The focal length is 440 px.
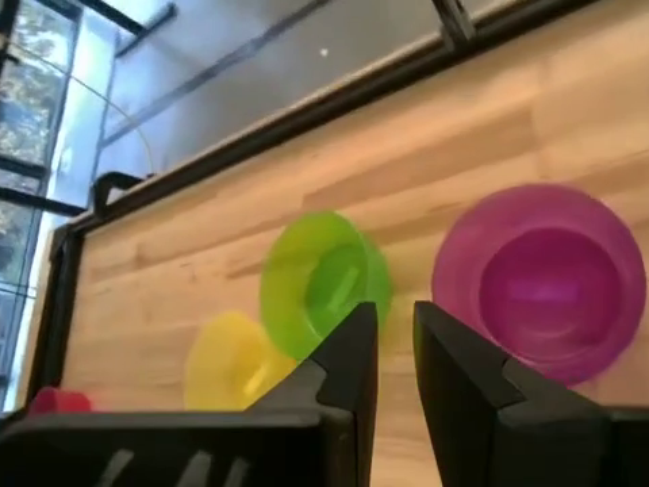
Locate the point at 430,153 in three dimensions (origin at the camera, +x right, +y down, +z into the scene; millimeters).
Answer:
(91, -76, 369)

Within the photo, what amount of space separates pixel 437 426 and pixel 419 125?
0.335 m

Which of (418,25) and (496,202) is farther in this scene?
(418,25)

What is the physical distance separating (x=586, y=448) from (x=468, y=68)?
0.379 metres

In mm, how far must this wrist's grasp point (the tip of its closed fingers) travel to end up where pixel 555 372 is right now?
215

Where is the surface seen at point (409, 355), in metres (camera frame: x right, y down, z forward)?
(0.066, 0.087, 0.338)

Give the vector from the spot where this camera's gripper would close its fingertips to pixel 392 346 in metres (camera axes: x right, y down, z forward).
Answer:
(0.036, 0.064, 0.241)

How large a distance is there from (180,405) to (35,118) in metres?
3.645

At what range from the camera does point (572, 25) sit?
1.026 feet

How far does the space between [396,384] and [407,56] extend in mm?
294

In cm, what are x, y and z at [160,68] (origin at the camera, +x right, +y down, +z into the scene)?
(-111.6, -119.8, 308.6)

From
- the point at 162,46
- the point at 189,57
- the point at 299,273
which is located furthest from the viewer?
the point at 162,46

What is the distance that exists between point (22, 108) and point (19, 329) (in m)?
1.579

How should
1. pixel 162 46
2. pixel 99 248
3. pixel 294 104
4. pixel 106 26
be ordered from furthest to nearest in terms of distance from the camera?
pixel 106 26
pixel 162 46
pixel 99 248
pixel 294 104

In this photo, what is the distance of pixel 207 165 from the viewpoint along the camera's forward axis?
1.878 ft

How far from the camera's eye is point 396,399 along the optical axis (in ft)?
1.100

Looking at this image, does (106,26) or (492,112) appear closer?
(492,112)

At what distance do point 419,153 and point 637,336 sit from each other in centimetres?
21.3

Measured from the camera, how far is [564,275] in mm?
278

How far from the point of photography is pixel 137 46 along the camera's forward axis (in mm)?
3450

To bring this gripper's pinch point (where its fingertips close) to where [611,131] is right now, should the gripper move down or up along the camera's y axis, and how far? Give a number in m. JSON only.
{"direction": "up", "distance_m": 0.094}

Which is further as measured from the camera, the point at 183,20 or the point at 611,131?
the point at 183,20

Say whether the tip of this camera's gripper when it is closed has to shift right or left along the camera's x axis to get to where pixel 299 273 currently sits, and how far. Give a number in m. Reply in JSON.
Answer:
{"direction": "left", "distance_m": 0.042}

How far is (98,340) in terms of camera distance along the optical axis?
682 millimetres

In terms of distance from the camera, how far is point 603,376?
250 mm

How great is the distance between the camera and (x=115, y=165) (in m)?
3.182

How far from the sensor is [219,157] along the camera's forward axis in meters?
0.557
